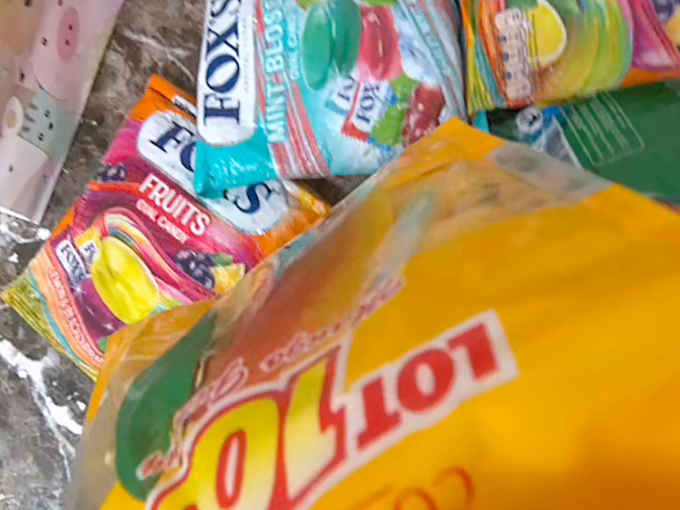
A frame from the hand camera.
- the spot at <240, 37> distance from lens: 35.2cm
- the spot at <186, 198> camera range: 34.2cm
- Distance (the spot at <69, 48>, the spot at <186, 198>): 11.4cm
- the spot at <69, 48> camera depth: 36.4cm
